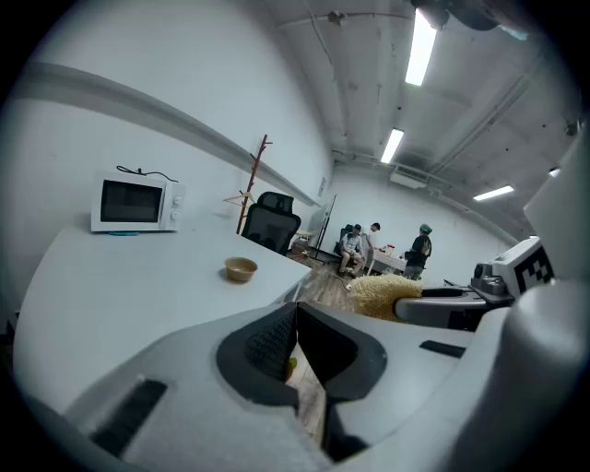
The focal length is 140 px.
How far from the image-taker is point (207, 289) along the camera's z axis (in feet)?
1.074

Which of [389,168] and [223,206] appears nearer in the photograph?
[223,206]

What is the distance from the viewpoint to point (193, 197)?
3.366 feet

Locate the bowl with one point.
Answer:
(241, 269)

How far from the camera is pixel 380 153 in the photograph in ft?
9.679

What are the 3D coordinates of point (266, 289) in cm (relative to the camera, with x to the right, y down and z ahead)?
(-9.2, 17.8, 43.4)

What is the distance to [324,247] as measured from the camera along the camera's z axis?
14.072 feet

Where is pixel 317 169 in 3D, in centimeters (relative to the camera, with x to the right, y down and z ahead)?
(51.5, -150.3, 298.1)

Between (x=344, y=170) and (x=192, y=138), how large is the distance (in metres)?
4.265

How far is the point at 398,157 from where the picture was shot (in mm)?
2752

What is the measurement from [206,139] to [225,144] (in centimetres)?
19.6

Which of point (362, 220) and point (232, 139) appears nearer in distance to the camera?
point (232, 139)

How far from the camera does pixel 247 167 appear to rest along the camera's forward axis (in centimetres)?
145.9

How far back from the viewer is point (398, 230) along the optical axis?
11.689ft

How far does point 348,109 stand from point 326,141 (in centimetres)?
103.4

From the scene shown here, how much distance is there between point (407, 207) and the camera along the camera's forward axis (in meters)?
3.455

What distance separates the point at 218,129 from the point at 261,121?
21.18 inches
